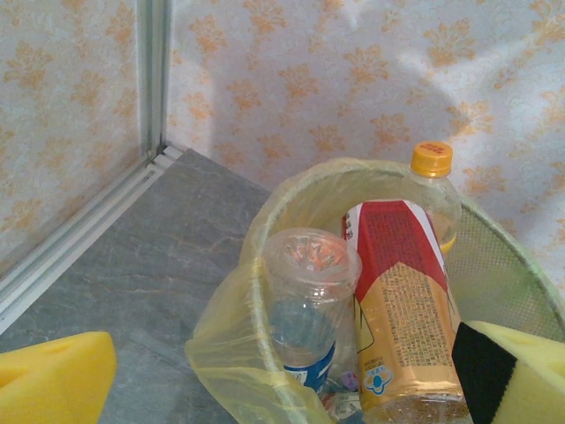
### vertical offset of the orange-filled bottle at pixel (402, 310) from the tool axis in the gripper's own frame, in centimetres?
Down: 6.7 cm

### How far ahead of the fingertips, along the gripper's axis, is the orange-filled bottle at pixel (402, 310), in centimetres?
8.8 cm

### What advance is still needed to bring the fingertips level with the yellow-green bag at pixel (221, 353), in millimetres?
89 mm

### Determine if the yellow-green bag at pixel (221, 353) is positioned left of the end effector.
Yes

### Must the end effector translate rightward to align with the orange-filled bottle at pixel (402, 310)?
Yes

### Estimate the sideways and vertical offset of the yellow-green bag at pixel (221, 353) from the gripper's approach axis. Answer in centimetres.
Left: 3.9 cm, down: 10.4 cm

